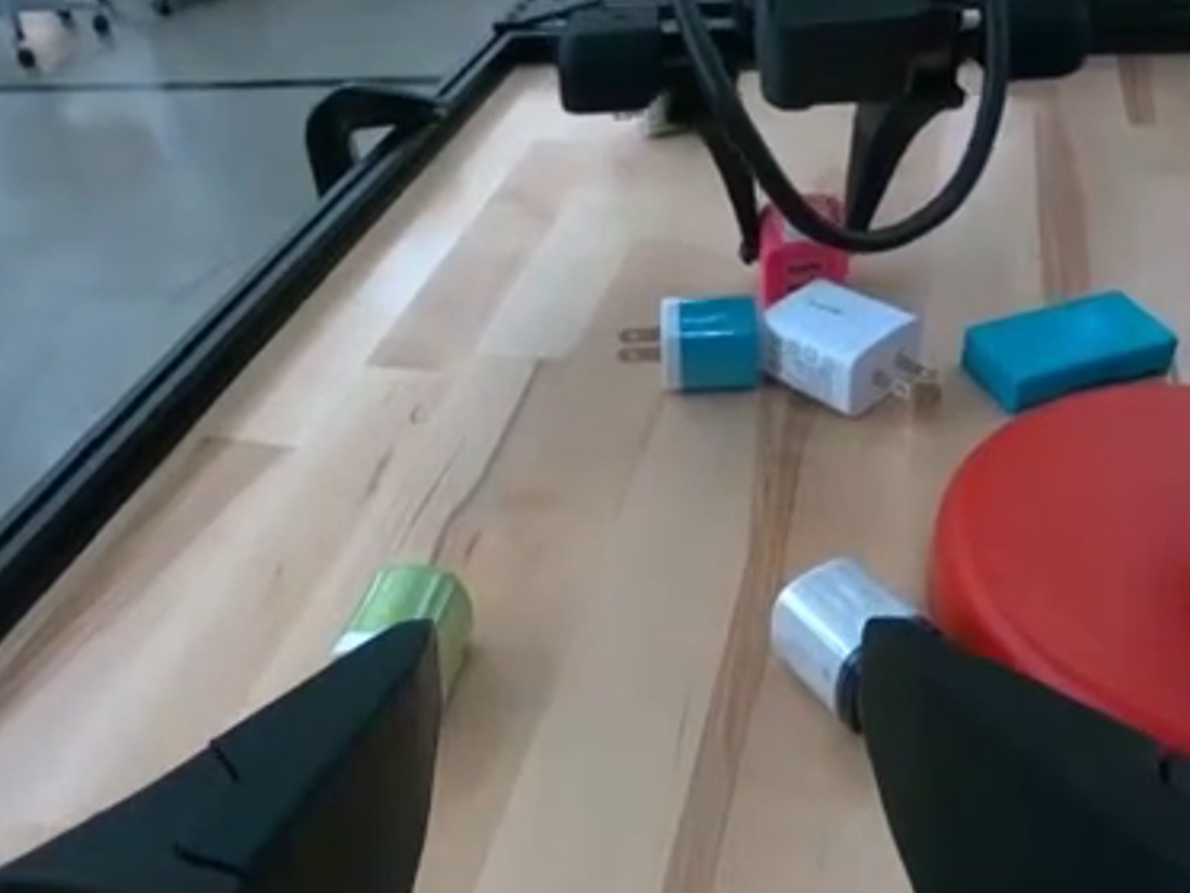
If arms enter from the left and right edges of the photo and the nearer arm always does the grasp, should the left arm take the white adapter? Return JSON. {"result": "no"}
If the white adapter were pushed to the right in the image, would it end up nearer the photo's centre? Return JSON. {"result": "no"}
